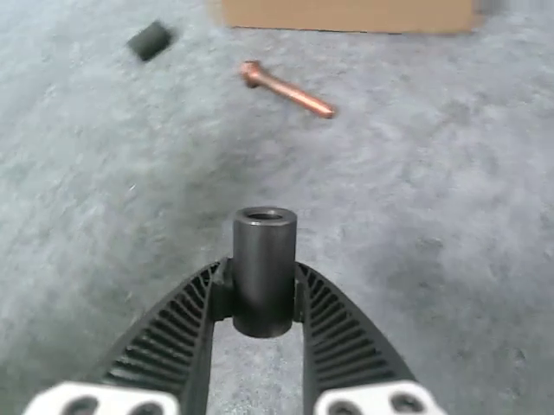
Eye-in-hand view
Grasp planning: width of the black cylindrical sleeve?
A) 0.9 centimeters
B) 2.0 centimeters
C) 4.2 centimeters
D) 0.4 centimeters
B

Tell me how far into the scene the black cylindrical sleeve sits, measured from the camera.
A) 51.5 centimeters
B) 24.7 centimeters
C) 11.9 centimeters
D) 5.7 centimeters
C

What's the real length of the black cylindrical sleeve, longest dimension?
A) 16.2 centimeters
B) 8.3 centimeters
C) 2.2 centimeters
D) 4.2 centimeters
D

